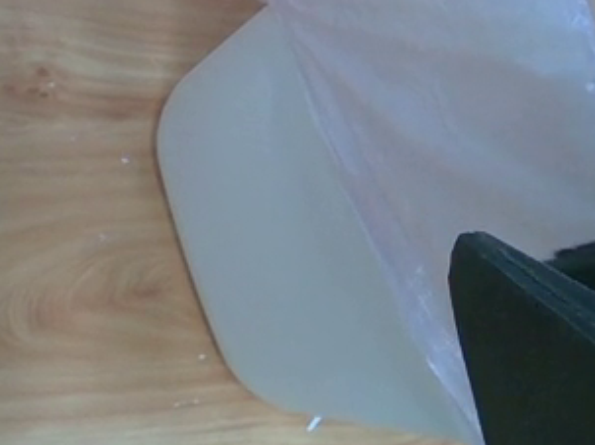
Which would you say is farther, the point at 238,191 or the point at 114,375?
the point at 114,375

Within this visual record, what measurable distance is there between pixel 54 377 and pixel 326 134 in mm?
187

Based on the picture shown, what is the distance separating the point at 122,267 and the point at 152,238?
0.021 meters

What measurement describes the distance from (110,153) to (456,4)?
0.791 feet

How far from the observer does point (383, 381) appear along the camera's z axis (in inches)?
12.05

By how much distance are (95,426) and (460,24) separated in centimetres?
26.3

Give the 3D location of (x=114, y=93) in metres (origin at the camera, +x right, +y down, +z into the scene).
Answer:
(-0.092, -0.065, 0.414)

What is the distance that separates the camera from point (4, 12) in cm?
38.9

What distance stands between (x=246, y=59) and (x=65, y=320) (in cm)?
15.1

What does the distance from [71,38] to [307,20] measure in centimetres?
18.3

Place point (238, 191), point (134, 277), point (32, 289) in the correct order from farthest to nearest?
point (134, 277), point (32, 289), point (238, 191)

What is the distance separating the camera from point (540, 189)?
7.87 inches

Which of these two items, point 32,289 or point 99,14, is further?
point 99,14

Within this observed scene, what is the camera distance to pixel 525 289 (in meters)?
0.121

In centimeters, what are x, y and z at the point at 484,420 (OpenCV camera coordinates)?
(2.9, 3.1, 14.0)

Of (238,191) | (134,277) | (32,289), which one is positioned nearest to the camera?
(238,191)

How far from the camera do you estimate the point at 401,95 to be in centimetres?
22.9

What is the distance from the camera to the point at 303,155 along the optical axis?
0.974 ft

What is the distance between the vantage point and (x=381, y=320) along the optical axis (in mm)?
286

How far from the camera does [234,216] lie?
0.355 metres

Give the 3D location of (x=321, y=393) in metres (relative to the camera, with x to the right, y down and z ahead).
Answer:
(0.008, 0.068, 0.354)

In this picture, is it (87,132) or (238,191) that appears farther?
(87,132)

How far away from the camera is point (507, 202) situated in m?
0.208
